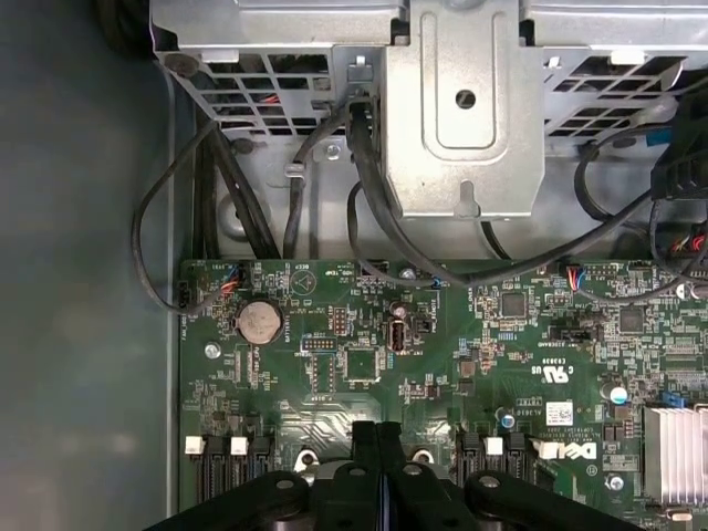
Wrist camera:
**Question:** Distance of pixel column 33, row 35 relative to pixel column 638, row 121? Give it in mm. Digits only.
**Answer:** 227

**Question:** How far is pixel column 221, row 74 from me, looking through this camera? Give it in mm. Digits only.
**Answer:** 155

**Question:** Find the distance between pixel column 221, row 74 and pixel column 260, row 137. Give it in mm. Digits only.
**Answer:** 68

